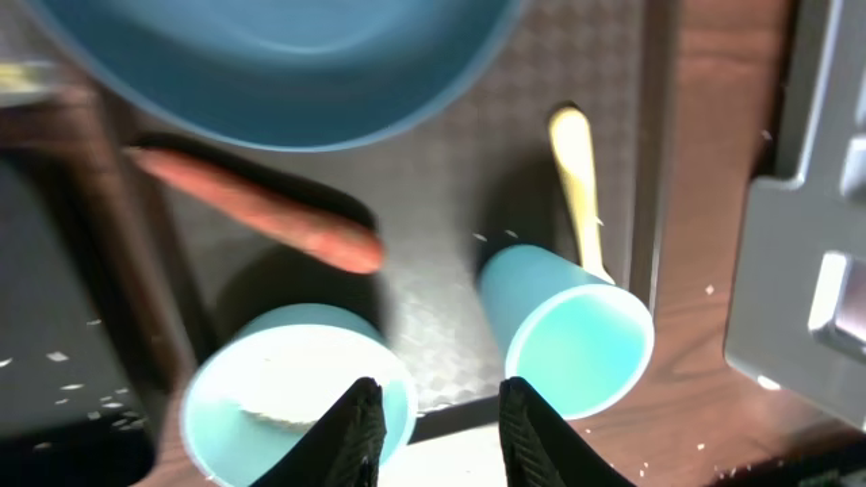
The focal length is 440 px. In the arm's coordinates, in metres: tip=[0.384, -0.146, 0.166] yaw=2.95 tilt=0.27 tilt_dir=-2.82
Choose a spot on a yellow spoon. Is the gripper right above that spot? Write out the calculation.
Yellow spoon: pixel (570, 123)
Where the gripper would land: (366, 209)
Error right in the picture ≈ 0.118 m
Error up in the picture ≈ 0.048 m
Picture right, in the arm's axes = (cos(yaw), sin(yaw)) = (cos(2.95), sin(2.95)) = (-0.982, 0.190)
Picture up, in the arm's axes = (-sin(yaw), cos(yaw)) = (-0.190, -0.982)
Move = error right × picture right + error up × picture up = 0.118 × (-0.982, 0.190) + 0.048 × (-0.190, -0.982) = (-0.125, -0.025) m
Target = tip + move = (0.384, -0.146) + (-0.125, -0.025) = (0.259, -0.171) m
Distance to move = √((-0.125)² + (-0.025)²) = 0.127 m
Lined up (within 0.02 m)? 0.127 ≥ 0.02, so no
